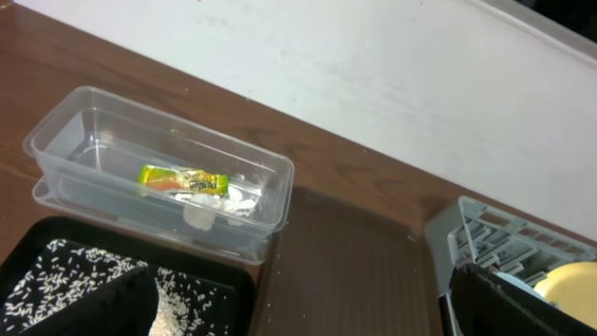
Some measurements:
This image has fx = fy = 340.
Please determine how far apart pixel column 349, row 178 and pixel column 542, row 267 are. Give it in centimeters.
45 centimeters.
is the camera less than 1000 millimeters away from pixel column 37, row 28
Yes.
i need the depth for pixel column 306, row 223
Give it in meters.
0.59 meters.
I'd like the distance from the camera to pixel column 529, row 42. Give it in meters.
0.58 meters.
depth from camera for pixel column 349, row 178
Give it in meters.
0.70 meters.
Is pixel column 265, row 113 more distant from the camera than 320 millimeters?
Yes.
